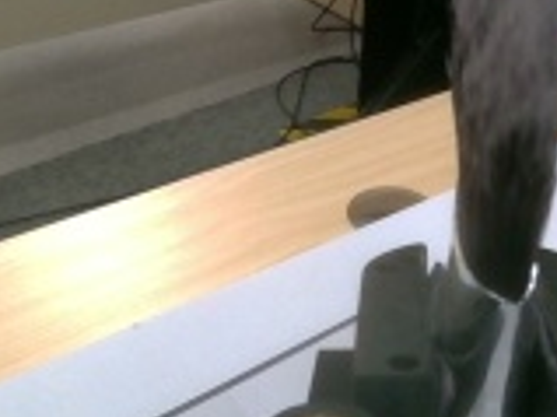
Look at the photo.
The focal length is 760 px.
1. Estimate depth: the surface at x=317, y=278. Give it in inches.
Roughly 12.8 in from the viewpoint.
2. the makeup brush at pixel x=509, y=89 vs the surface at x=408, y=61, which is further away
Farther: the surface at x=408, y=61
3. Compute the depth of the surface at x=502, y=197 in camera coordinates. Give it in inches.
Its depth is about 2.7 in.
4. Looking at this photo, what's the depth of the surface at x=436, y=366? Give it in inches.
The camera is 3.1 in from the surface at x=436, y=366.
5. the depth at the surface at x=43, y=89? Give it in inches.
68.6 in from the camera.
